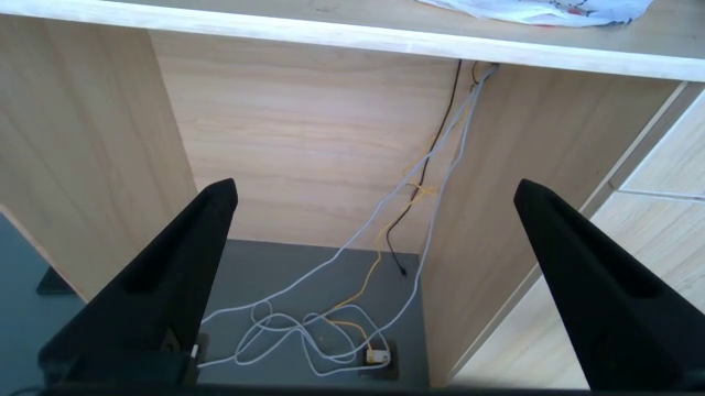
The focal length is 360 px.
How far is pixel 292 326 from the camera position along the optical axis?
1.145 meters

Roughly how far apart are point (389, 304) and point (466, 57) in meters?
1.005

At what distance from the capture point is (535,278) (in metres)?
0.577

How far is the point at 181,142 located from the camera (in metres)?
1.006

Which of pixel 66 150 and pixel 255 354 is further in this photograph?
pixel 255 354

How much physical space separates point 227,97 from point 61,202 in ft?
1.437

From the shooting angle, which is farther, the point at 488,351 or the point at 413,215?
the point at 413,215

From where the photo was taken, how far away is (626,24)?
1.085 ft

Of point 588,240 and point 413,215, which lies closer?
point 588,240

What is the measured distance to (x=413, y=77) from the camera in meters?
0.860

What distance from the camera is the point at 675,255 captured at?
19.38 inches

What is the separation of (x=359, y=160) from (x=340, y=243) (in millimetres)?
377

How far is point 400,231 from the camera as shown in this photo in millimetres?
1241

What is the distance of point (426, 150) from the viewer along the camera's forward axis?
3.308 feet

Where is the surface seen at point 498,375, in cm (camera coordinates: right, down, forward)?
(32.2, 37.4, 86.1)

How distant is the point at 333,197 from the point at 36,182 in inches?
28.45

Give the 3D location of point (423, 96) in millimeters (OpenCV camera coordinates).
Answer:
(160, -275, 895)

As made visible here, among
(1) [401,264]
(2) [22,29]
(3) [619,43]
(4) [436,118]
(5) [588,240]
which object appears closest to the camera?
(5) [588,240]

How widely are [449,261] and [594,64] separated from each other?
2.385 feet

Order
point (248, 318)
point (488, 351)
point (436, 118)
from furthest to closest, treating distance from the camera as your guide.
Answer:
point (248, 318) > point (436, 118) > point (488, 351)

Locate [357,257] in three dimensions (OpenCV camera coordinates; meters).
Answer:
(0.004, 0.164, 1.300)

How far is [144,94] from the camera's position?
81.7 cm

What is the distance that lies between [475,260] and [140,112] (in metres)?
0.793
